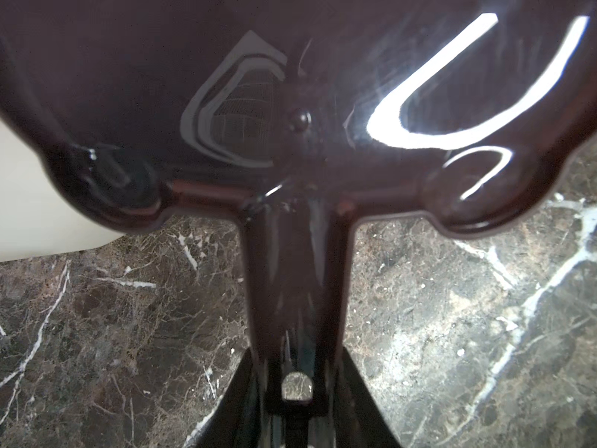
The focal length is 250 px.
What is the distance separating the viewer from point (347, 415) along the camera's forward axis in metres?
0.06

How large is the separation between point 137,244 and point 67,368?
0.18 metres

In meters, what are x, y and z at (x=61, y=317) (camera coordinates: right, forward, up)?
(-0.296, 0.314, -0.109)

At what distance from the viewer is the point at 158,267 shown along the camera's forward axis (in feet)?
0.90

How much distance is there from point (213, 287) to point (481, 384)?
23.9 centimetres

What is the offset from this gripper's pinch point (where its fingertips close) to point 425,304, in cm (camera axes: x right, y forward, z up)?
(10.4, 10.9, -1.2)

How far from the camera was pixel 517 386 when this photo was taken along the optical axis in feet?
0.62

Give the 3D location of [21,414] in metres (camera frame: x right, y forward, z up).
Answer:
(-0.363, 0.331, -0.232)

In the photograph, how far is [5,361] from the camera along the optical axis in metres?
0.34

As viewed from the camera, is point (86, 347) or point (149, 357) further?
point (86, 347)

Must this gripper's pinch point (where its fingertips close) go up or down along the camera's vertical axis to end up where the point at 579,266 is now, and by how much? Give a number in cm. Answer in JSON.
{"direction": "up", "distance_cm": 2.1}

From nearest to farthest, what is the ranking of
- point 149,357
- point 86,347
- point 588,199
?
point 588,199 → point 149,357 → point 86,347

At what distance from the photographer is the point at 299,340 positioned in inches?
2.98

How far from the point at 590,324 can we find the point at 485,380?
7.8cm

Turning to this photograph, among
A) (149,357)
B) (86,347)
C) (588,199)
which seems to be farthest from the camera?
(86,347)

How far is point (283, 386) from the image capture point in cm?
7.2

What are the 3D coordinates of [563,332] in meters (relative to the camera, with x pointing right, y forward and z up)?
(0.187, 0.181, -0.072)

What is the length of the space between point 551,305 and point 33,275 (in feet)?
1.80

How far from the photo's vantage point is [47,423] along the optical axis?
31.8cm

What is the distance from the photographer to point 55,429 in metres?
0.31

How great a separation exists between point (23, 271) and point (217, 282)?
296 mm

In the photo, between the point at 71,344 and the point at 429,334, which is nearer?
the point at 429,334

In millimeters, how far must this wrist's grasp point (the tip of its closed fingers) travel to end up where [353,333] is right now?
139

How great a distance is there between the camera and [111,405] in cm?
29.0

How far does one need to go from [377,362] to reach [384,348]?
0.042 ft

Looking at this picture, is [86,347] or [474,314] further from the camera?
[86,347]

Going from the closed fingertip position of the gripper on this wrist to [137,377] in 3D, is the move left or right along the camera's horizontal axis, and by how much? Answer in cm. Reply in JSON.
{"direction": "left", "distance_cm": 17.6}
